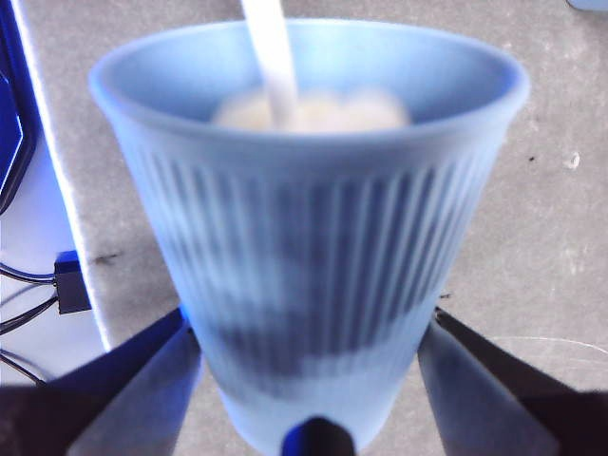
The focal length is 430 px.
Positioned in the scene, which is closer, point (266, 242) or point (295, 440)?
point (266, 242)

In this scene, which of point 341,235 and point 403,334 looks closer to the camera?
point 341,235

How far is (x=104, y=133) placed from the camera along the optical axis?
0.501 ft

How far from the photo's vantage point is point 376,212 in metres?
0.061

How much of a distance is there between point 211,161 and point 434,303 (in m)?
0.059

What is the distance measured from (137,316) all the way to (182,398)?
82 mm

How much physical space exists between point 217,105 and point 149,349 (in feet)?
0.196

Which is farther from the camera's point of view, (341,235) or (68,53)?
(68,53)

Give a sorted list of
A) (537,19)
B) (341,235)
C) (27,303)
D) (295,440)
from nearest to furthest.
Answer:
(341,235) → (295,440) → (537,19) → (27,303)

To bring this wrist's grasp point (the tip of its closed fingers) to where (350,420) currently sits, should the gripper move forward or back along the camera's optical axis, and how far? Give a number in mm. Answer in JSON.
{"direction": "back", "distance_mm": 31}

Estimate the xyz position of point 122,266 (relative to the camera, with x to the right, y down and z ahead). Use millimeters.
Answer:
(-75, 16, 171)

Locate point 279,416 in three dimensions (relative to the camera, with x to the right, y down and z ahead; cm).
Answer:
(-0.7, 4.4, 10.0)

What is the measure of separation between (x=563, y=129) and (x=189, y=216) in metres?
0.284

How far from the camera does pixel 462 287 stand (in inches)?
10.98

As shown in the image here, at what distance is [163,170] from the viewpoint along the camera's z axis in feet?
0.203

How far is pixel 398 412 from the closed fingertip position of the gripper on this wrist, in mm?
196

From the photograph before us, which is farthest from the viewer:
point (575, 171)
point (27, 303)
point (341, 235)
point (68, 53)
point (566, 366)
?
point (27, 303)

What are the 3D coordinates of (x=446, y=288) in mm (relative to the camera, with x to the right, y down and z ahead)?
(86, 39, 272)

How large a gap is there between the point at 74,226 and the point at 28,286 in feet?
2.515

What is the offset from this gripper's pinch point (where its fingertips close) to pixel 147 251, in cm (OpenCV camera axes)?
(-6.6, -1.6, 4.0)

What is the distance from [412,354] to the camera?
0.346ft

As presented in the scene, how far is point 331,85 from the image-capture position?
0.372 ft

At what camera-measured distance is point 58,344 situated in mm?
837

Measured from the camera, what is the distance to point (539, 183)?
0.282 metres

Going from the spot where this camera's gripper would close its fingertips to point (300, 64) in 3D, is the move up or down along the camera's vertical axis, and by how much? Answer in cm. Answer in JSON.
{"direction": "up", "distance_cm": 6.8}

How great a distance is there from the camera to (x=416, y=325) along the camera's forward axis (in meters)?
0.091

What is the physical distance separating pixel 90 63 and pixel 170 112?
0.071 m
